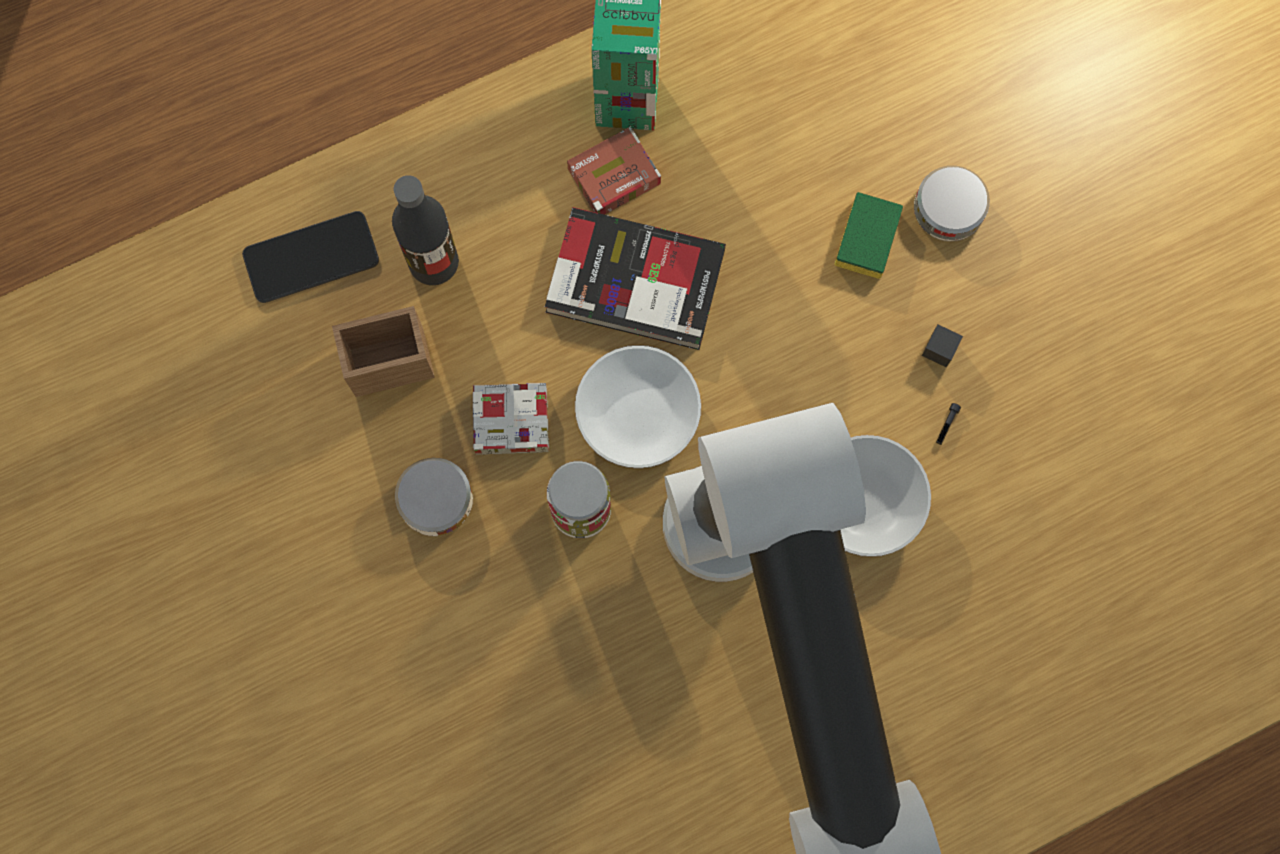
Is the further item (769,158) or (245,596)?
(769,158)

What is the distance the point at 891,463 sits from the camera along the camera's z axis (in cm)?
191.2

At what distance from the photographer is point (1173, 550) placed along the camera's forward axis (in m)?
1.906

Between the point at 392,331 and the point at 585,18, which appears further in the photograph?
the point at 585,18

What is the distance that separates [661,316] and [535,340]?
0.150 metres

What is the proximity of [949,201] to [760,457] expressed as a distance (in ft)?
2.577

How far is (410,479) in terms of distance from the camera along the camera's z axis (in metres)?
1.887

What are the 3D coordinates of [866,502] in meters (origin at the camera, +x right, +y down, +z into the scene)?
(0.258, 0.086, 1.914)

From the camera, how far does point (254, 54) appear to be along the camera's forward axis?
119.18 inches

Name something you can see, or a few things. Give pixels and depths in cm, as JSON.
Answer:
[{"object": "box", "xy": [510, 418], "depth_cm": 191.1}, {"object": "bottle", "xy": [423, 233], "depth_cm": 182.7}]

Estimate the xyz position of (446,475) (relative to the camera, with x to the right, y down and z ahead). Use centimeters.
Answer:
(-21.8, 5.5, 188.8)

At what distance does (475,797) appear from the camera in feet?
6.036

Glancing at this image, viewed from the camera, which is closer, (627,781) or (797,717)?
(797,717)

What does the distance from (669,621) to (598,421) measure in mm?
243

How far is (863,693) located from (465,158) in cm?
93.0

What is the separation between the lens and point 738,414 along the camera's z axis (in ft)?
6.370

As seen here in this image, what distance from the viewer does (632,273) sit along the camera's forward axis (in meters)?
1.958

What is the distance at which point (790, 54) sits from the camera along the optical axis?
2.047m
